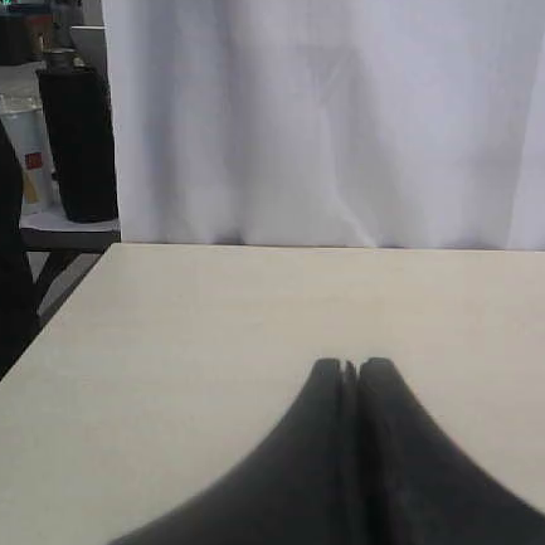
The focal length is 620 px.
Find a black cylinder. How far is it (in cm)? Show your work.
Pixel: (74, 93)
Edges: (69, 70), (94, 220)
Size in the image = √((94 - 69)² + (220 - 70)²) = 152 px
True size ≈ 19.3 cm
Distance = focal length × true size / size in the image = 620 × 19.3 / 152 = 78.7 cm
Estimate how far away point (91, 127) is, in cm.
78.0
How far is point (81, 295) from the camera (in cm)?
58.1
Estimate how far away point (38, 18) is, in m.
1.586
